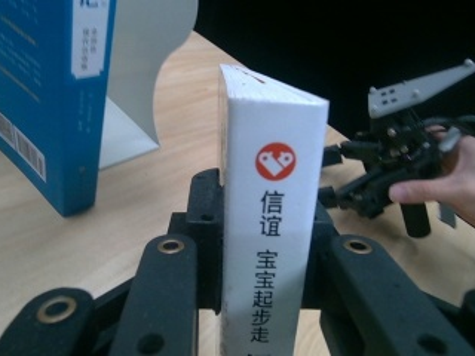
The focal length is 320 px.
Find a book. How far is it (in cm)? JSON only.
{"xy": [275, 114], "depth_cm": 6.2}
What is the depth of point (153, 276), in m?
0.06
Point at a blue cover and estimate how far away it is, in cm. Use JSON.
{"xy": [20, 51], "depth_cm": 18.2}
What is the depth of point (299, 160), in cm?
6.5
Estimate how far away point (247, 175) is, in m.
0.07
